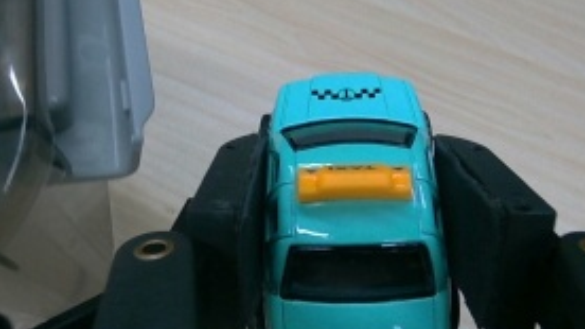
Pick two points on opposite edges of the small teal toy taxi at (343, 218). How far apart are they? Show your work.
Real size ~ 2.9 cm
Opposite edges: (266, 218), (439, 218)
Apparent size = 439 - 266 = 173 px
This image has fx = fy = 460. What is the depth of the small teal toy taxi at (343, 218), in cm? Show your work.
Distance from the camera = focal length * real size / apparent size = 460 * 2.9 / 173 = 7.7 cm
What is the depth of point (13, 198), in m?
0.085
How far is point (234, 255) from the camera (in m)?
0.067
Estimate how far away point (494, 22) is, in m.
0.303
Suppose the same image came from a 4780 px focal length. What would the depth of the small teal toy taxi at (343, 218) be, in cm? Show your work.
Distance from the camera = focal length * real size / apparent size = 4780 * 2.9 / 173 = 80.1 cm
